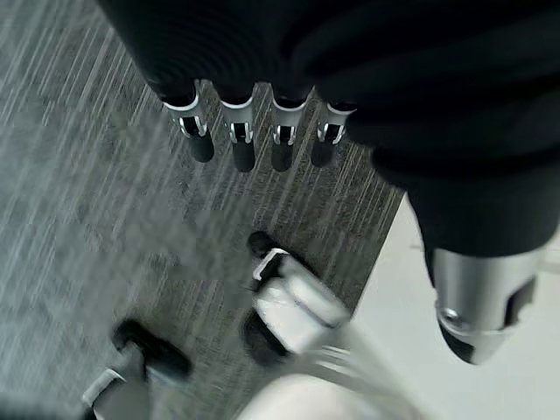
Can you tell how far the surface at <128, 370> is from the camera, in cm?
around 54.3 centimeters

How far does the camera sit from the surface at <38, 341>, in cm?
around 59.2 centimeters

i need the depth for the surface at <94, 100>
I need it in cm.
around 55.1 centimeters

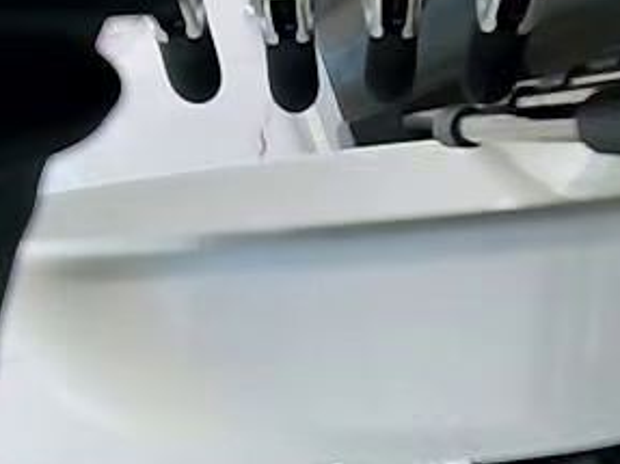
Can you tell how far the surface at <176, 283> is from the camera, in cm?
around 8.7 centimeters

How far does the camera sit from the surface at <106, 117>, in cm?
around 6.5 centimeters

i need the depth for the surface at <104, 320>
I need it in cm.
around 9.4 centimeters

